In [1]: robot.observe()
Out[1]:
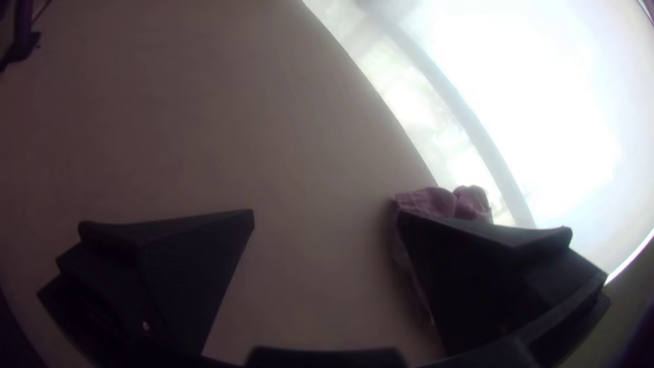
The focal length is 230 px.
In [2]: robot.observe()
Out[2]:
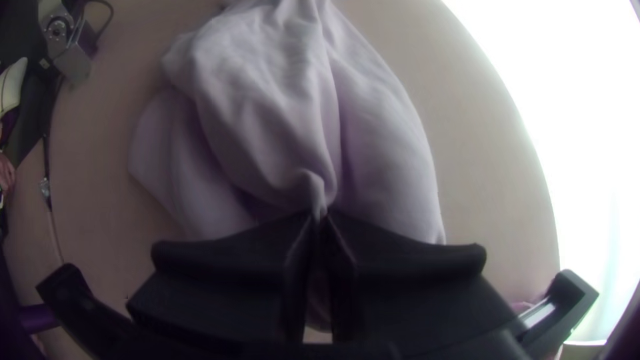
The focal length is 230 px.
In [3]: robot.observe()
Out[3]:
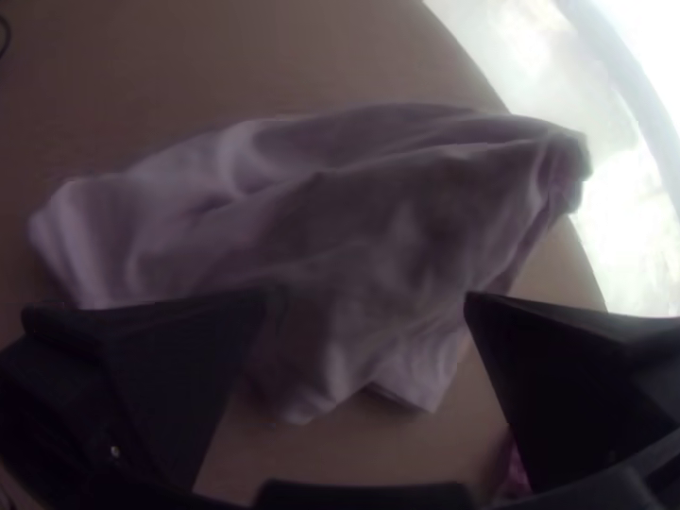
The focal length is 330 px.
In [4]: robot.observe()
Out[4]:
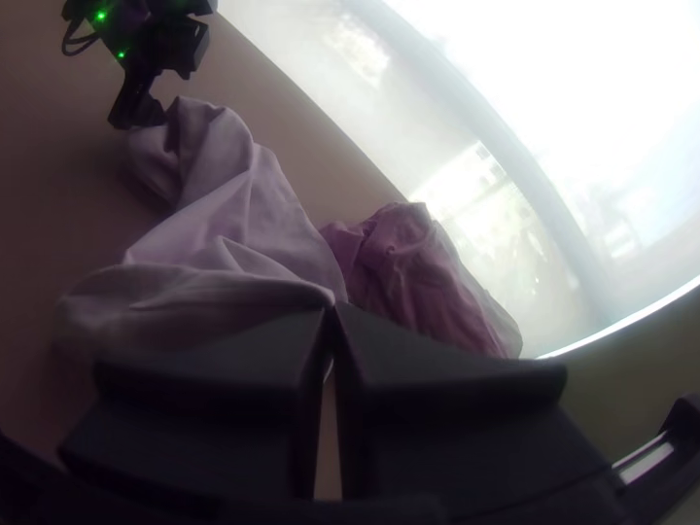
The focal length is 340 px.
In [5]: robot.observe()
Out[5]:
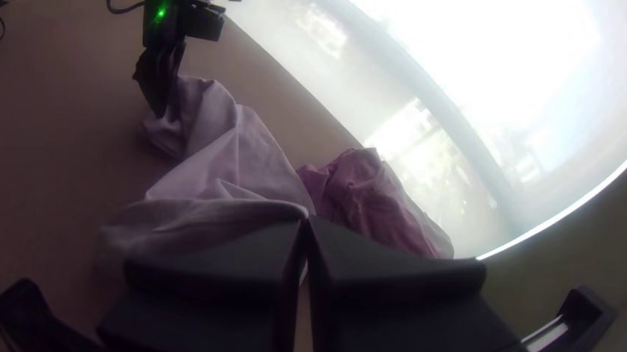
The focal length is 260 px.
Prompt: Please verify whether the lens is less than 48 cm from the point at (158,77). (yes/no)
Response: yes

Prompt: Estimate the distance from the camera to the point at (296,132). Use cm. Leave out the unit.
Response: 49.9

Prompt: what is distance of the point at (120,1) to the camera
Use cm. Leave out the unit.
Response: 38.1

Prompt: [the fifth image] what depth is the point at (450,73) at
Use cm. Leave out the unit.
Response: 57.6

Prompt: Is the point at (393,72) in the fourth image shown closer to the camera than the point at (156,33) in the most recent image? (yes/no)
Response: no

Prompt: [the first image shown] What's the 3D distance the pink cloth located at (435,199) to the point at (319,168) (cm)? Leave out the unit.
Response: 15.0

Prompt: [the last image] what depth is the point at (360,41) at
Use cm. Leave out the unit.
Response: 63.6

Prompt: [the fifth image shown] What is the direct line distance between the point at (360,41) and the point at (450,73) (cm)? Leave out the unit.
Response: 26.5

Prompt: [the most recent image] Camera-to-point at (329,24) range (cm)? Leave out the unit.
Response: 64.4

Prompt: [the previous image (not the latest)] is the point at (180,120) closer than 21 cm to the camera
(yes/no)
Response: no

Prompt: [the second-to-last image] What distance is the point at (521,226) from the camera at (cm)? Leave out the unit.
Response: 69.8

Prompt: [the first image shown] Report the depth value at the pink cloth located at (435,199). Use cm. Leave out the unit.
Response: 26.6

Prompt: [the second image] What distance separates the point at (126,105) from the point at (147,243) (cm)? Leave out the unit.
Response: 15.6

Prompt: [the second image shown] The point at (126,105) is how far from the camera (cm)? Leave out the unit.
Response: 18.7

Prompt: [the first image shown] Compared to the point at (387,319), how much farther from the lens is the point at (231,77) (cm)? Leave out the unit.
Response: 5.0

